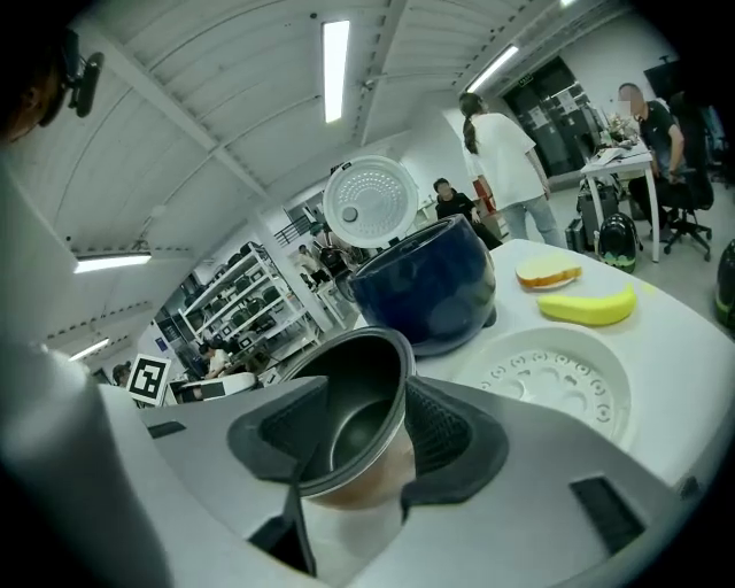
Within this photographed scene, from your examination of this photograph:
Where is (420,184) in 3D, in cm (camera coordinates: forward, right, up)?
(371.8, 142.0, 257.8)

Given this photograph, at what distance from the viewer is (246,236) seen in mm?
3522

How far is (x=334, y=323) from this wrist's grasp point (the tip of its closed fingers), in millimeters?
3196

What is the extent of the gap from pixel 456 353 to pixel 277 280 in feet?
9.849

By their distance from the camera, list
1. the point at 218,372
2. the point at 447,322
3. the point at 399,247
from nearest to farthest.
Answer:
1. the point at 447,322
2. the point at 399,247
3. the point at 218,372

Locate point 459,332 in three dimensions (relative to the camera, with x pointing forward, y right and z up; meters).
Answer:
(0.258, 0.159, -0.069)

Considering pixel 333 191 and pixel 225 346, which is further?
pixel 225 346

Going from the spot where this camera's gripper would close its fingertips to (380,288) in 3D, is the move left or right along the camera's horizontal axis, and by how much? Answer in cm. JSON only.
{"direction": "right", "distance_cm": 3.5}

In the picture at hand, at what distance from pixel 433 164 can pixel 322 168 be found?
2.272 metres

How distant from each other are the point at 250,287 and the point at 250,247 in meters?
0.659

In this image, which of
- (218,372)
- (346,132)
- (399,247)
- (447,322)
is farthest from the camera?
(346,132)

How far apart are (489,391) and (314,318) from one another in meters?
3.160

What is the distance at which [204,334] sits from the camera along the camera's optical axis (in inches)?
103.98

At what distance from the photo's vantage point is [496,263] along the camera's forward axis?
46.1 cm

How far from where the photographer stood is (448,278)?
0.233 m

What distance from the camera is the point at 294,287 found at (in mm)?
3020

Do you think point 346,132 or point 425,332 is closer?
point 425,332

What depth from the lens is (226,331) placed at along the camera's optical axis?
2.673 meters

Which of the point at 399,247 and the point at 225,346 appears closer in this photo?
the point at 399,247

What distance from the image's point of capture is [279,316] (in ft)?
8.890

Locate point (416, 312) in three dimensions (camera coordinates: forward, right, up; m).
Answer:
(0.250, 0.080, -0.033)

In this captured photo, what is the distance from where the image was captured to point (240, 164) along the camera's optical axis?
5.826 ft

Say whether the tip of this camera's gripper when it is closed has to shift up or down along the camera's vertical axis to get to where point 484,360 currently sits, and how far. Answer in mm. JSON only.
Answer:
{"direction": "down", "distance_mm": 48}

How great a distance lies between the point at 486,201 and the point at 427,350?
133.81 inches

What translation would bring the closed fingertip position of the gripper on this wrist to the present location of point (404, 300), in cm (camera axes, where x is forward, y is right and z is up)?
(14.3, 6.9, 3.9)

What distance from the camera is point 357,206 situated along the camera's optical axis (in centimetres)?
46.9

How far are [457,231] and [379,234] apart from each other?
0.893 feet
